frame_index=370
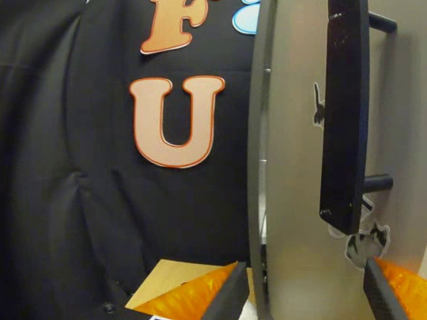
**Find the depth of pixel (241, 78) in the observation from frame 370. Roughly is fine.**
Roughly 70 cm.

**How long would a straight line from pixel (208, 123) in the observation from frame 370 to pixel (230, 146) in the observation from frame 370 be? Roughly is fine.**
Roughly 10 cm.

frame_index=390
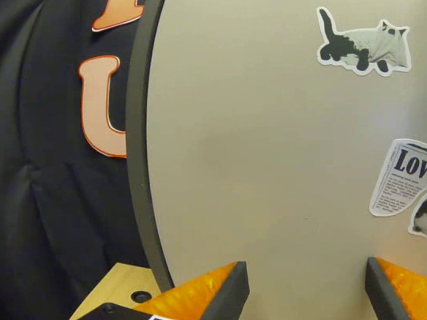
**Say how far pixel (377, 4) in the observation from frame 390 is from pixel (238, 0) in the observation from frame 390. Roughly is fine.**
Roughly 9 cm.

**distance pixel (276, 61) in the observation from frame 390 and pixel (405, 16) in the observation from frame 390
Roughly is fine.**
Roughly 9 cm.

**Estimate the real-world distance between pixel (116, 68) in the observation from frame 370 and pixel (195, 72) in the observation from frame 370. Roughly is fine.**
Roughly 30 cm.

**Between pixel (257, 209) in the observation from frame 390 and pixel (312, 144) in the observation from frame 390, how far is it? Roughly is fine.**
Roughly 6 cm.

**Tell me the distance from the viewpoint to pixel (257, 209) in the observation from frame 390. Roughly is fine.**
Roughly 16 cm.

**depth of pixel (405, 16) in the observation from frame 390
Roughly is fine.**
Roughly 10 cm.

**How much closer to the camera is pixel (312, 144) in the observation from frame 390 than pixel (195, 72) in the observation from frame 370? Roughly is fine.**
59 cm.

